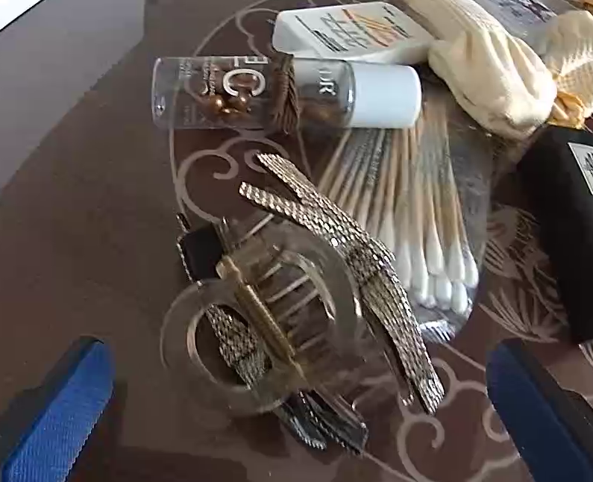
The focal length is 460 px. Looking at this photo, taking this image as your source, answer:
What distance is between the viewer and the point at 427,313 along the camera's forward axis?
0.476ft

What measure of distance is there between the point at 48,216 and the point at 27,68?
0.089 metres

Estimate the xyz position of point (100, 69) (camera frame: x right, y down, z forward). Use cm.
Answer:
(-9.3, -8.0, 19.1)

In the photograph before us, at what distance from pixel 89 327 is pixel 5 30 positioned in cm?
17.6

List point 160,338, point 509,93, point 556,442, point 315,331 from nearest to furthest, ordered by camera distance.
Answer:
point 556,442 < point 315,331 < point 160,338 < point 509,93

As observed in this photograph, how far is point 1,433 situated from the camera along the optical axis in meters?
0.067

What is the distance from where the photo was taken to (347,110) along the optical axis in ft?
0.566

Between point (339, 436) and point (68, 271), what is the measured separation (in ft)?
0.337

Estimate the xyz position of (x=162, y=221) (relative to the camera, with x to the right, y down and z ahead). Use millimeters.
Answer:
(-48, -7, 159)

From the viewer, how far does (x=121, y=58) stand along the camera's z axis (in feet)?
0.648

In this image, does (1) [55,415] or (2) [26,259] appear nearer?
(1) [55,415]

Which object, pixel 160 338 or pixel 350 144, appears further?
pixel 350 144

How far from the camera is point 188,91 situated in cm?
16.5

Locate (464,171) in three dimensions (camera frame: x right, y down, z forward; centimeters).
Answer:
(7.3, -3.0, 19.0)

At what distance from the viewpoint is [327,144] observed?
197mm

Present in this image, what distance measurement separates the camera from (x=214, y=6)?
236mm

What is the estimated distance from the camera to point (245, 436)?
0.129m

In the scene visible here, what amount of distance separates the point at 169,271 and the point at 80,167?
0.057 metres

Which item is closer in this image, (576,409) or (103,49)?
(576,409)

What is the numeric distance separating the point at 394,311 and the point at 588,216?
0.122m

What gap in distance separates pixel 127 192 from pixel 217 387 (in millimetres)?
94

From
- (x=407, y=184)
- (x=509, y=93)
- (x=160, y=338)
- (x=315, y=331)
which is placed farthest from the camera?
(x=509, y=93)

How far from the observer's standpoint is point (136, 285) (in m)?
0.145
